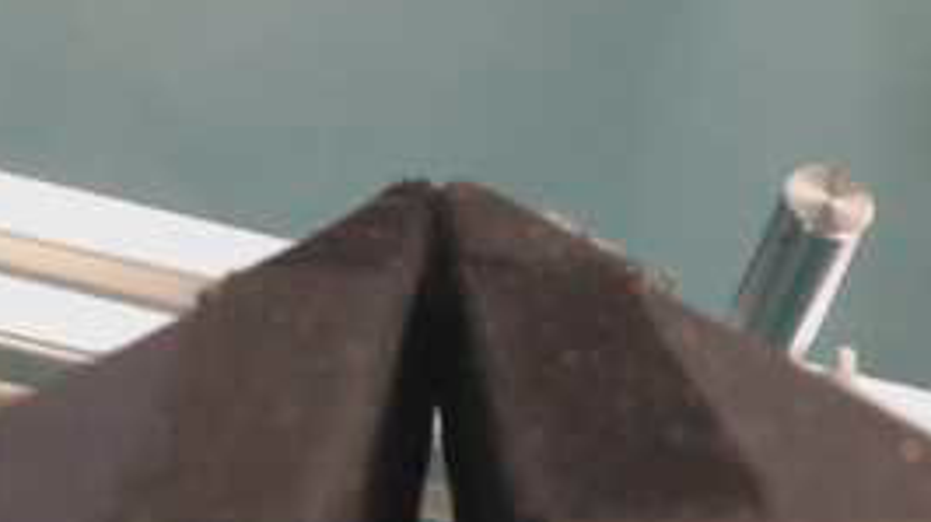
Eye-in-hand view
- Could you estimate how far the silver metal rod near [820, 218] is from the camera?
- The camera is 282 millimeters from the silver metal rod near [820, 218].
